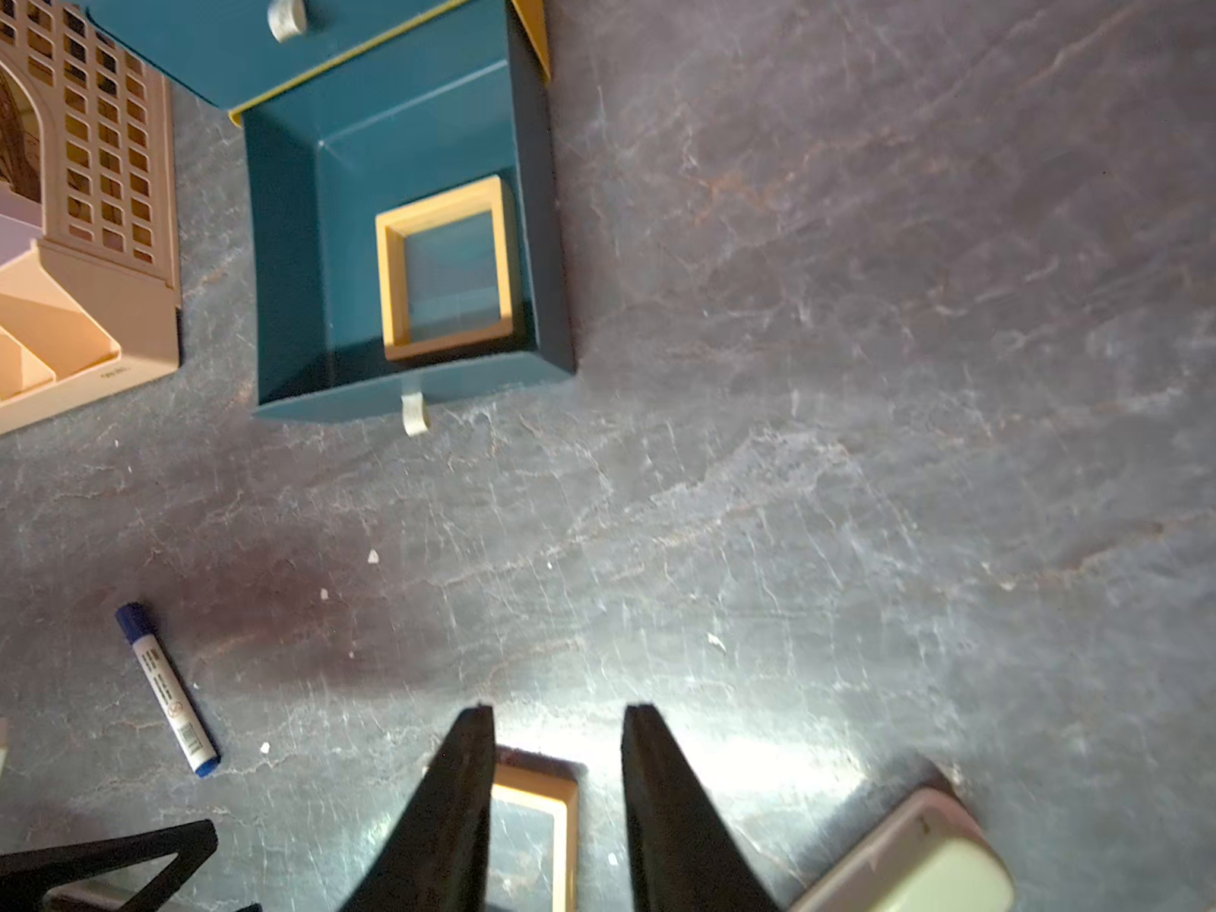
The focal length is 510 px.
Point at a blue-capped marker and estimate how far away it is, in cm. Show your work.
Pixel: (168, 688)
Edges: (127, 604), (210, 773)
Apparent size = √((210 - 127)² + (773 - 604)²) = 188 px
True size ≈ 14.3 cm
Distance from the camera = focal length · true size / apparent size = 510 · 14.3 / 188 = 38.8 cm
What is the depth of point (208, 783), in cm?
38.2
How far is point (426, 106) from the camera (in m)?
0.343
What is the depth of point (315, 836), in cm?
34.5
